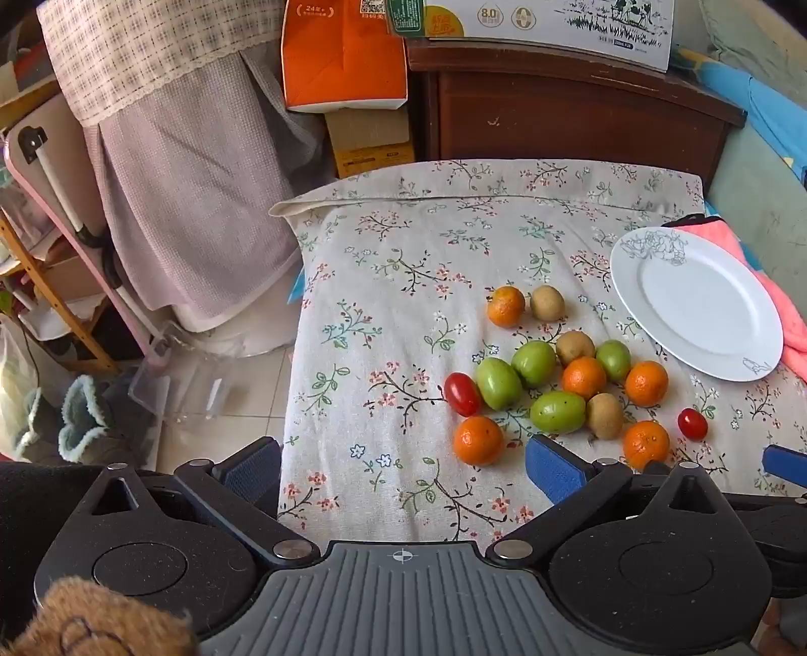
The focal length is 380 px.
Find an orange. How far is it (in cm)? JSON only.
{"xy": [477, 438], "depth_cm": 20.5}
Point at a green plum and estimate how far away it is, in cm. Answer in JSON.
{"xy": [497, 379], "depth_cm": 22.8}
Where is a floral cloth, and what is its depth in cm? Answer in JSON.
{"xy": [407, 249], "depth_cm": 34.5}
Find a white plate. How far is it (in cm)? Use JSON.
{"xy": [696, 299], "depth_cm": 27.8}
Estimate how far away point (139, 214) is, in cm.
41.1
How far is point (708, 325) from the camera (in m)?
0.26
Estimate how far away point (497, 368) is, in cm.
23.2
